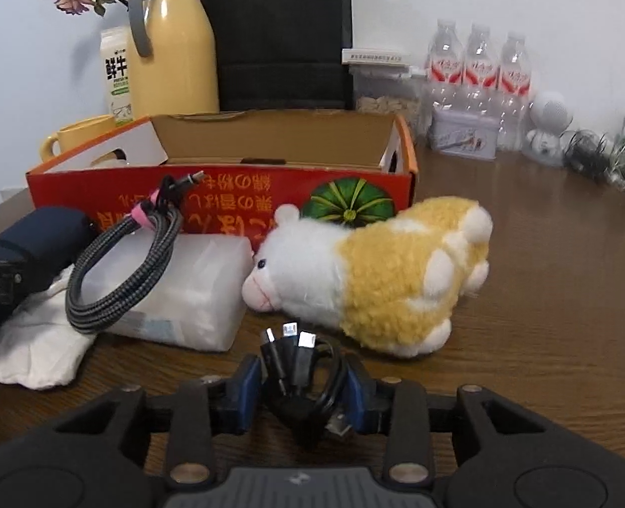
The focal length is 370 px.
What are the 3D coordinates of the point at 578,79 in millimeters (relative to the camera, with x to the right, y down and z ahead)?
(508, -341, 520)

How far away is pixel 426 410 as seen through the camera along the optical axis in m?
0.08

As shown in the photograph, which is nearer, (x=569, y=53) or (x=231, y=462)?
(x=231, y=462)

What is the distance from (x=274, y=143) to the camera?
1.465 ft

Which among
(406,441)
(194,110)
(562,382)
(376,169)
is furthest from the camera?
(194,110)

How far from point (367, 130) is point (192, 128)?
8.75 inches

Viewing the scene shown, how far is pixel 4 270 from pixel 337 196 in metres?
0.19

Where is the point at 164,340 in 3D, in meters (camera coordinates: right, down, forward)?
(-0.078, 0.045, 0.182)

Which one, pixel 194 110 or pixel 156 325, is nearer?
pixel 156 325

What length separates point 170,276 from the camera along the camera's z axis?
175 mm

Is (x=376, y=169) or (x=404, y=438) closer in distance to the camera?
(x=404, y=438)

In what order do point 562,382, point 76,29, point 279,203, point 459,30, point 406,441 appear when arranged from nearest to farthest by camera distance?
point 406,441 < point 562,382 < point 279,203 < point 459,30 < point 76,29

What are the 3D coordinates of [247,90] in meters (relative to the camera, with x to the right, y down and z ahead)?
(-0.107, -0.278, 0.582)

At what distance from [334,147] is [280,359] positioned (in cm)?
34.9

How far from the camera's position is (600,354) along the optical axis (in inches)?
6.98

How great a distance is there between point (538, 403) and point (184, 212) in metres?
0.25

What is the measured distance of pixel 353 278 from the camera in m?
0.16

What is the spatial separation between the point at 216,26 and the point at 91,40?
41.6cm

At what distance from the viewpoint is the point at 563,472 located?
0.153 feet

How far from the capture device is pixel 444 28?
528 millimetres

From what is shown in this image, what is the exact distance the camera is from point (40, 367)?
0.497ft

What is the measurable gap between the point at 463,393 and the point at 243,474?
5.9cm

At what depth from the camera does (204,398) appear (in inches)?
3.21
